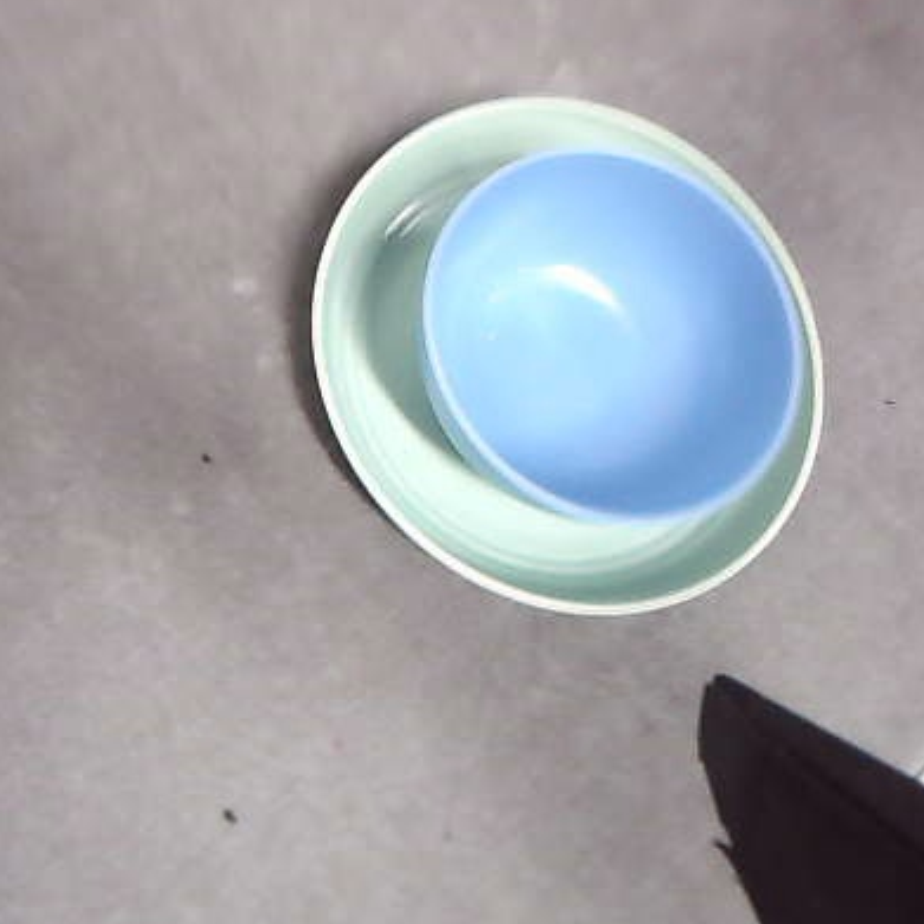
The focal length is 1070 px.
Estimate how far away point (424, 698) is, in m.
0.381
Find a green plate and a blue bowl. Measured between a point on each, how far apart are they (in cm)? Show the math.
Green plate: at (374, 339), depth ≈ 40.5 cm
Blue bowl: at (613, 334), depth ≈ 42.7 cm
Gap in the image plane ≈ 9.6 cm
Depth gap = 42.7 − 40.5 = 2.2 cm
Total distance = √(gap in the image plane² + depth gap²) = √(9.6² + 2.2²) = 9.8 cm
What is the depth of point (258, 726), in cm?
36.7
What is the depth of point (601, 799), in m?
0.383
